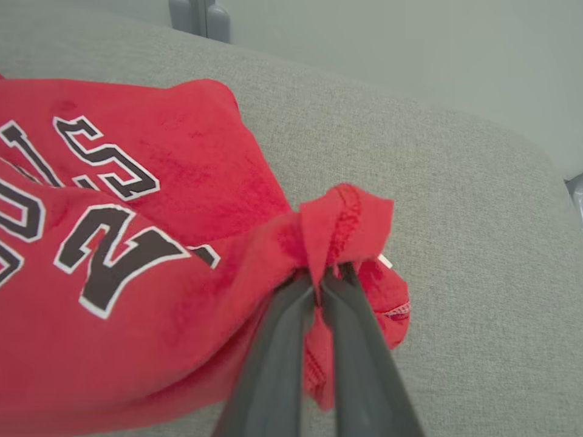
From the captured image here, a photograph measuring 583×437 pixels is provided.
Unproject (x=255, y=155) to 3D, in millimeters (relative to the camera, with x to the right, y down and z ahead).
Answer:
(-24, -43, 205)

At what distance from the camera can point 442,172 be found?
28.0 centimetres

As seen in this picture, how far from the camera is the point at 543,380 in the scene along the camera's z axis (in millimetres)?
211

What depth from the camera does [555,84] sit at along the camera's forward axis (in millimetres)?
523

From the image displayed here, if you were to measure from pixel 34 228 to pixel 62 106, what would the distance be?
8.0 cm

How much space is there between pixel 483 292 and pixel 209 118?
246 mm

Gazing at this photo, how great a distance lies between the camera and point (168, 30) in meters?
0.30

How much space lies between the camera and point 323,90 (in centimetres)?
30.2

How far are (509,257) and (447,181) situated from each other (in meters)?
0.09

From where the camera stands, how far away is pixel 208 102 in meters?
0.21

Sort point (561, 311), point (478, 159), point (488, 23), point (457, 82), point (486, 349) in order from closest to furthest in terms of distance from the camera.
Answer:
point (486, 349)
point (561, 311)
point (478, 159)
point (488, 23)
point (457, 82)

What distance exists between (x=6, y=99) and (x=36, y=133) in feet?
0.08

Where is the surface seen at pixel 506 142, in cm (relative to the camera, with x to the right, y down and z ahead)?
(25.1, -8.9, 33.2)

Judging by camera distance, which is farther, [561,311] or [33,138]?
[561,311]

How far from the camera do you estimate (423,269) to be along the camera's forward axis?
0.743ft

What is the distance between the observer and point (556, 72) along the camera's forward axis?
0.50 meters

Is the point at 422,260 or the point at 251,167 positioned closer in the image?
the point at 251,167

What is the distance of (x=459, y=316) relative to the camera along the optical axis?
0.713ft

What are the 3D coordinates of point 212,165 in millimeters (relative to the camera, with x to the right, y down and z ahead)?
(-51, -35, 200)

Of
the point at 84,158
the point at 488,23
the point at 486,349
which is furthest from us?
the point at 488,23

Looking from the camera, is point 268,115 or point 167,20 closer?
point 268,115

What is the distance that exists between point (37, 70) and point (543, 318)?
0.46 m

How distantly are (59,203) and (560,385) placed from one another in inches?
14.24
